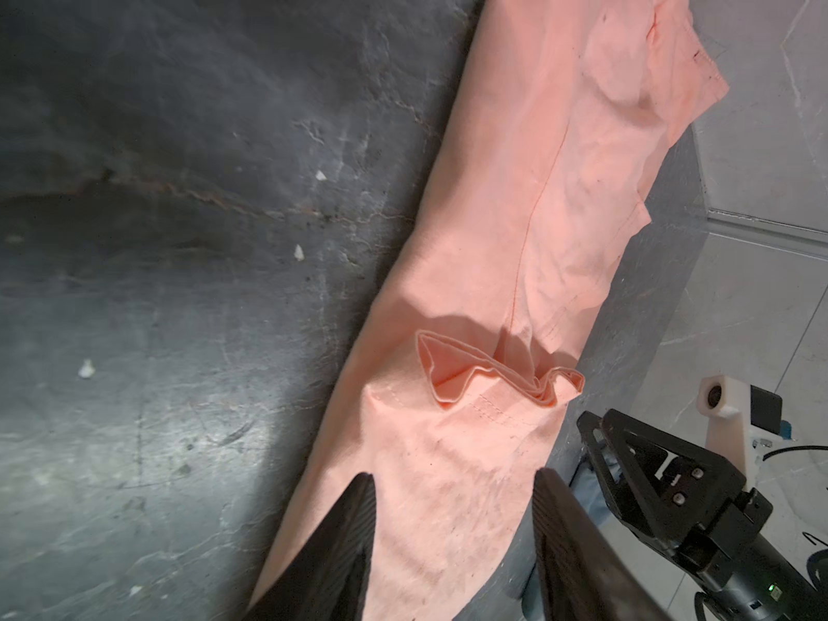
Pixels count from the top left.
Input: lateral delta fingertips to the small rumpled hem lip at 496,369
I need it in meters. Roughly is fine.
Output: Right 0.02 m
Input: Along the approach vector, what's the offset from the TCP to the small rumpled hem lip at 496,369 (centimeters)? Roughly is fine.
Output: 7 cm
